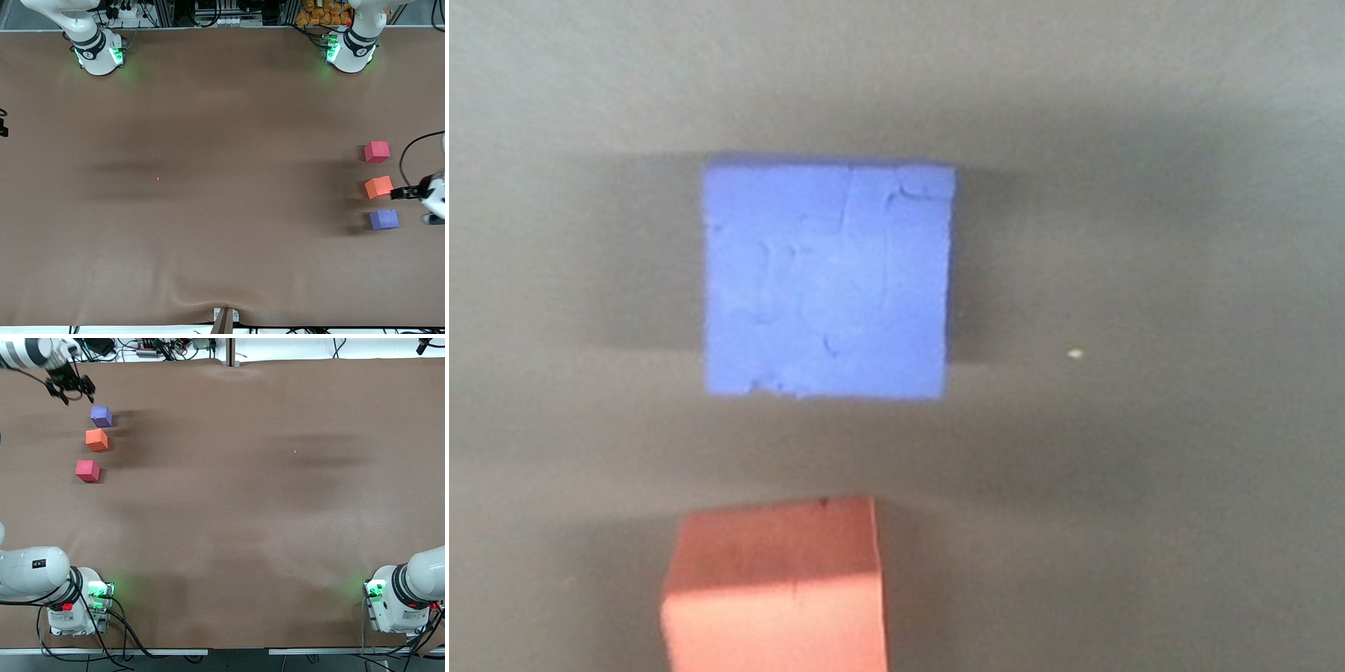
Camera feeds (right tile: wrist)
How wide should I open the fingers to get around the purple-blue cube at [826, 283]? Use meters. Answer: Something like 0.061m.
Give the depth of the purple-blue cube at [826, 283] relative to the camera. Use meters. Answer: Somewhere near 0.248m.
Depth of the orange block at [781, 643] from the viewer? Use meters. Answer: Around 0.274m.
